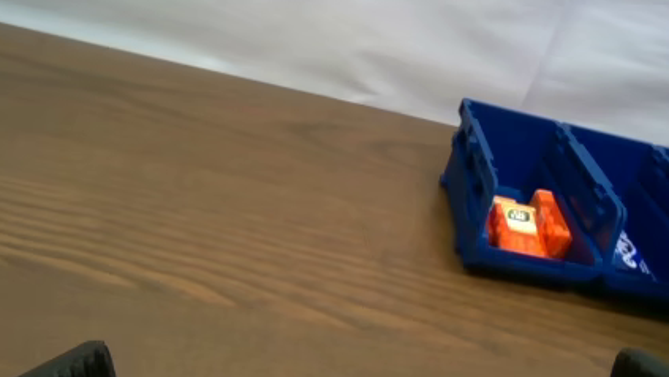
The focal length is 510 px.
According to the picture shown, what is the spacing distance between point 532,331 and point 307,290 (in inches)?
6.26

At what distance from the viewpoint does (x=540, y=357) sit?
0.333m

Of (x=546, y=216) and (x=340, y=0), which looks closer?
(x=546, y=216)

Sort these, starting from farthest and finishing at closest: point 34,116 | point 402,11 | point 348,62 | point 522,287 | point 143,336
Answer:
point 348,62 → point 402,11 → point 34,116 → point 522,287 → point 143,336

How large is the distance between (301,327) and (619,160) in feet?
1.153

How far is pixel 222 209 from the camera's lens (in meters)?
0.396

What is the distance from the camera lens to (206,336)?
29.8cm

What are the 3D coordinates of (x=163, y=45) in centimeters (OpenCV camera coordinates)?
(-19.5, -16.4, 59.2)

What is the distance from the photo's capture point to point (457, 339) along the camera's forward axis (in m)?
0.333

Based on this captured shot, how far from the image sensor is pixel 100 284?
31.4 centimetres

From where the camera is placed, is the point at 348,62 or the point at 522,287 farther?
the point at 348,62

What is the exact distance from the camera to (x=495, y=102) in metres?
0.588

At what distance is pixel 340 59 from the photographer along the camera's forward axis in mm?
578

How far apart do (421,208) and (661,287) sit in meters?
0.195

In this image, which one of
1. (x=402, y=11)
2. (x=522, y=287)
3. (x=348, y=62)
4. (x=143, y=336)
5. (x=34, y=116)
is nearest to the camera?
(x=143, y=336)

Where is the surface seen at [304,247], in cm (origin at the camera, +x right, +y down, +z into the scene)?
(-2.2, 4.4, 37.9)

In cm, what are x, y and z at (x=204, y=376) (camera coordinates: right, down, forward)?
(-6.9, 10.0, 27.6)

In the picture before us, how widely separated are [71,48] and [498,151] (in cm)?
47.4

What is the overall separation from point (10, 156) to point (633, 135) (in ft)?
2.099

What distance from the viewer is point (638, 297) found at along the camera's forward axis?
38.5 centimetres

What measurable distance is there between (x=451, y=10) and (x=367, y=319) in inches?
14.06

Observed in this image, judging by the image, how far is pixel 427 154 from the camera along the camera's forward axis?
0.543 meters

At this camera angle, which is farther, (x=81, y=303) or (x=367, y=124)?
(x=367, y=124)
